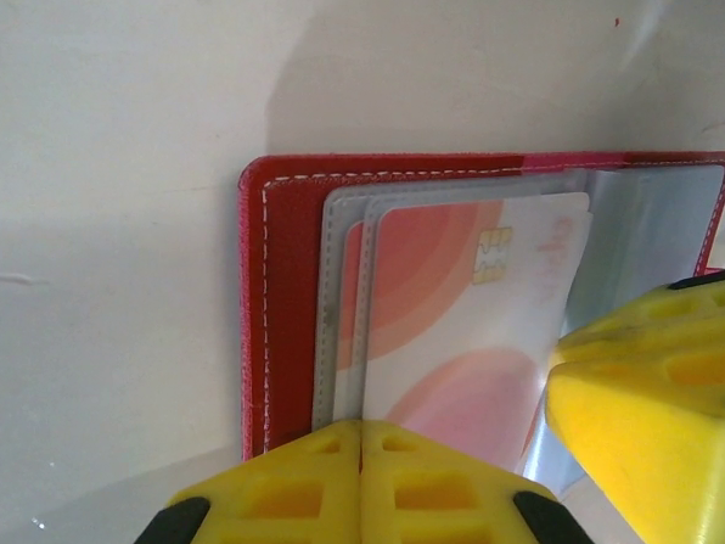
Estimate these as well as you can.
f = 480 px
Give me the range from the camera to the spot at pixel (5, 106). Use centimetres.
5.5 centimetres

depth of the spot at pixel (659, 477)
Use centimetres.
8.1 centimetres

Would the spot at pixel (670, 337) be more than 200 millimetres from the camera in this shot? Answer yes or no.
no

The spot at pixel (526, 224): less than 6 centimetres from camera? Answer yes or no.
no

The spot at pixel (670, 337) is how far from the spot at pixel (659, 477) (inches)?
1.3 inches

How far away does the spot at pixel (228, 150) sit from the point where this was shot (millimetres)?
71 millimetres

